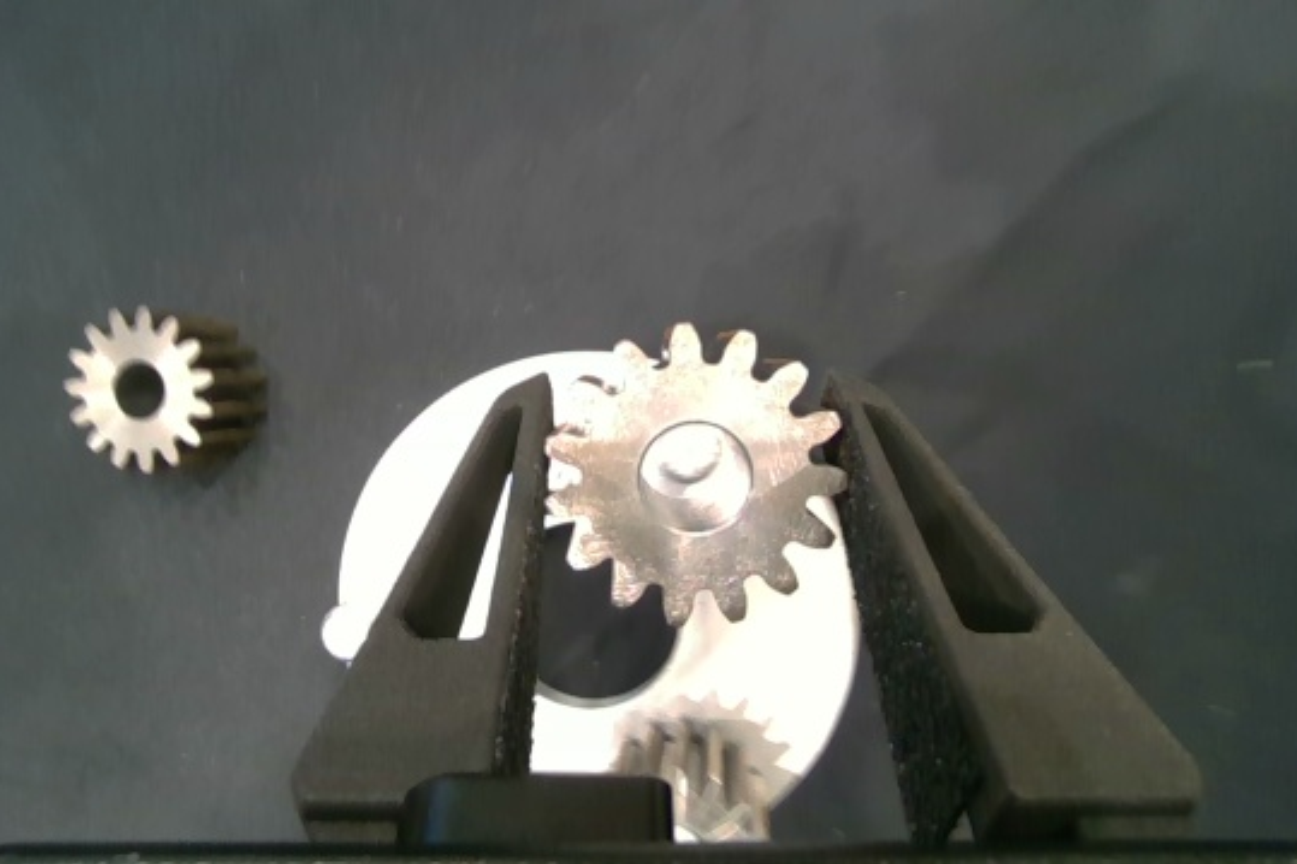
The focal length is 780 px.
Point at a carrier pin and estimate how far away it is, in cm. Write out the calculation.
Position in the image: (689, 458)
Edge pixels: (664, 430), (730, 521)
Span in pixels = √((730 - 664)² + (521 - 430)²) = 112 px
Actual span ≈ 1.6 cm
Depth = focal length · actual span / span in pixels = 780 · 1.6 / 112 = 11.1 cm
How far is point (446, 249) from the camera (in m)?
0.211
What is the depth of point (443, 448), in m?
0.206
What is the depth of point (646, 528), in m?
0.108
